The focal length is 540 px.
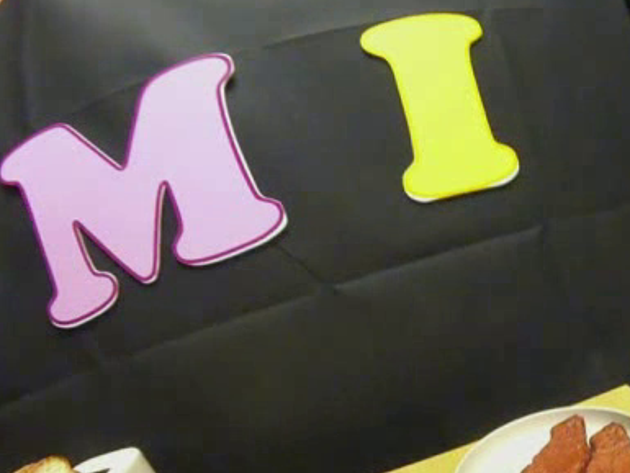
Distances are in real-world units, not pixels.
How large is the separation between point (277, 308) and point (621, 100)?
609 millimetres

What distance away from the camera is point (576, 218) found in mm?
684

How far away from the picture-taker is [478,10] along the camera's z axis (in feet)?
2.287

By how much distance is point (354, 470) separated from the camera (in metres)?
0.663

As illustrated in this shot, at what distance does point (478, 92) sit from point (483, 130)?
65 mm

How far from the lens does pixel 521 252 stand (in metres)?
0.680

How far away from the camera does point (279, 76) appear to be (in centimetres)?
68.9

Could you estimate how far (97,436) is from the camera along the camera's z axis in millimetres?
665

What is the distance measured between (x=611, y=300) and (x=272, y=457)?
556mm

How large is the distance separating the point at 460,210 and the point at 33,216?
0.595m

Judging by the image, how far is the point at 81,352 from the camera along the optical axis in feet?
2.198

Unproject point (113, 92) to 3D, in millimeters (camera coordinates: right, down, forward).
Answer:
(-296, -246, 686)

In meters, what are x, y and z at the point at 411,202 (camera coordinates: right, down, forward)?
(0.122, -0.052, 0.681)

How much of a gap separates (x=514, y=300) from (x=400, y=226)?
196 mm

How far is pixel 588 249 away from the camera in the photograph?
2.237 ft

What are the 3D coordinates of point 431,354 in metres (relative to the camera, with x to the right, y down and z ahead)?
(0.154, 0.177, 0.672)

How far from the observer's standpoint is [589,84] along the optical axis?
2.271 ft

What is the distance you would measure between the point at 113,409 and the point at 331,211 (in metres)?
0.423
